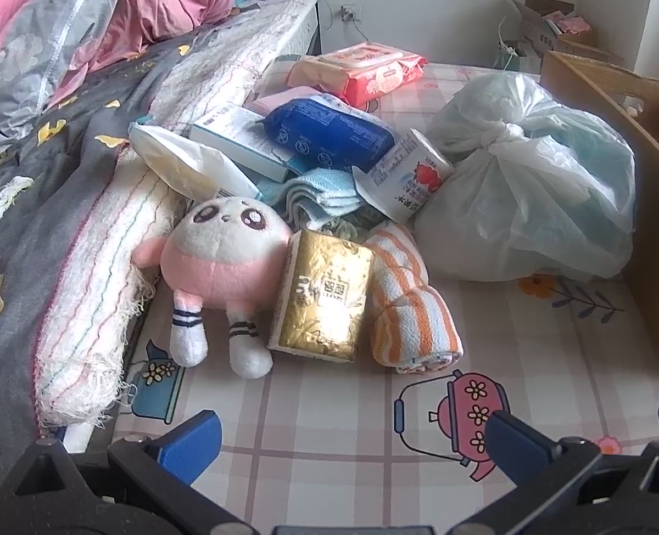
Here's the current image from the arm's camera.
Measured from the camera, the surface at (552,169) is 25 cm away.
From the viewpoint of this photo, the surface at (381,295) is 25 cm away.
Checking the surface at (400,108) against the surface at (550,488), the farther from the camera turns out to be the surface at (400,108).
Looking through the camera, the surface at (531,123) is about 28 cm away.
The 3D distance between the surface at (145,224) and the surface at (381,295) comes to 19 cm.
